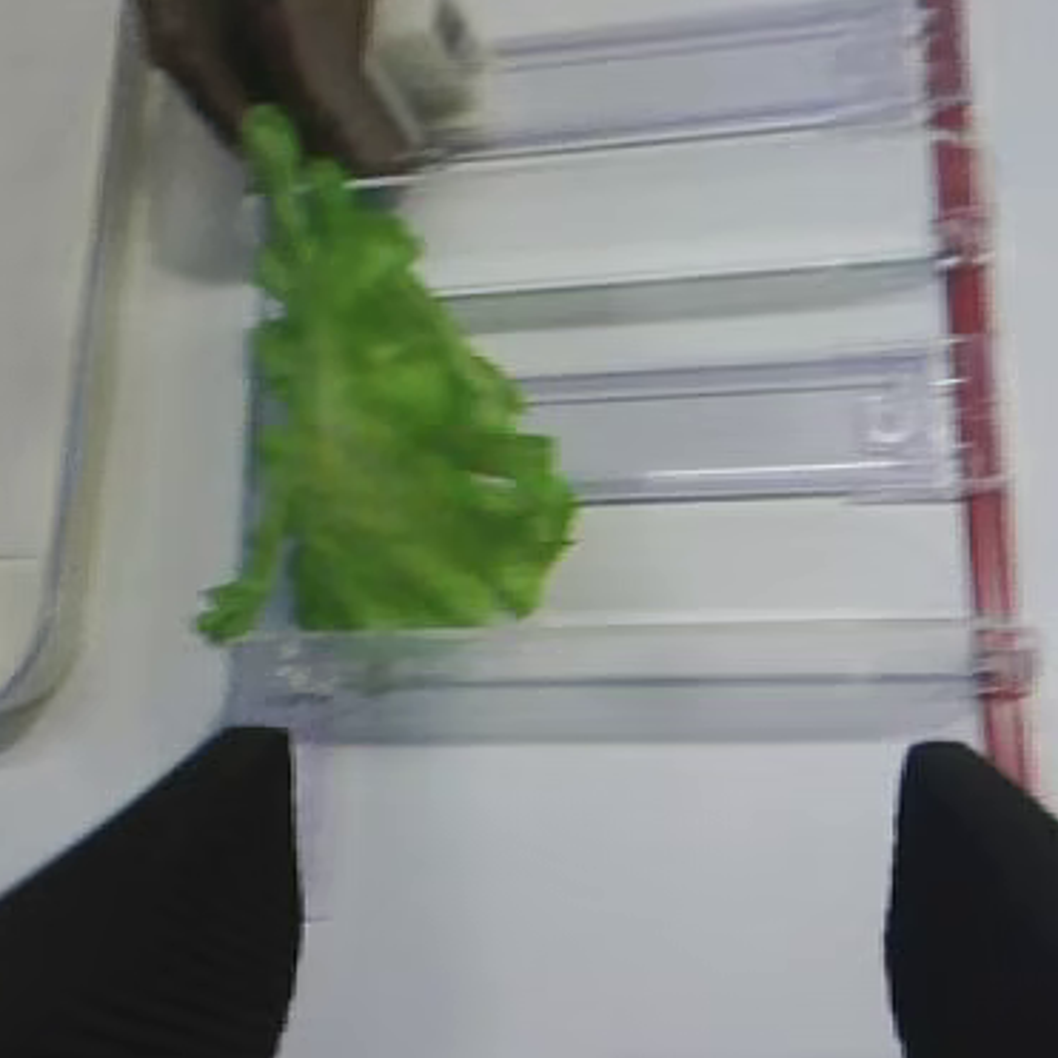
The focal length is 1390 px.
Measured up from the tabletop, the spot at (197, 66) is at 7.6cm.
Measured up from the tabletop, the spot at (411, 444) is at 6.5cm.
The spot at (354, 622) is 2.0cm above the tabletop.
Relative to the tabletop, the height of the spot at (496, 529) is 4.9cm.
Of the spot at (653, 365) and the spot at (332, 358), the spot at (653, 365) is lower.
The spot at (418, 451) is 6.4cm above the tabletop.
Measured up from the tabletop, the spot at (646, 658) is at 0.0cm.
